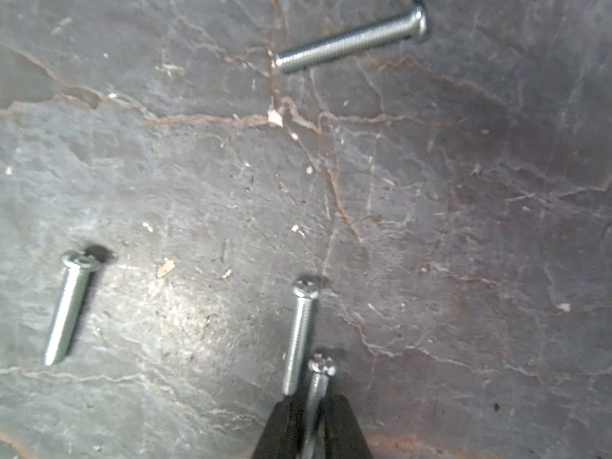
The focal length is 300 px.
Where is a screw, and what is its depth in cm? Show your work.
Pixel: (403, 27)
Endpoints: (283, 73), (426, 17)
Size in pixels = sqrt((426 - 283)^2 + (73 - 17)^2) = 154 px
True size ≈ 4.3 cm
Distance = focal length * true size / size in pixels = 300 * 4.3 / 154 = 8.4 cm
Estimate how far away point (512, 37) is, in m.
0.093
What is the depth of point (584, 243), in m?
0.101
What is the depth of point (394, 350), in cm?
10.1
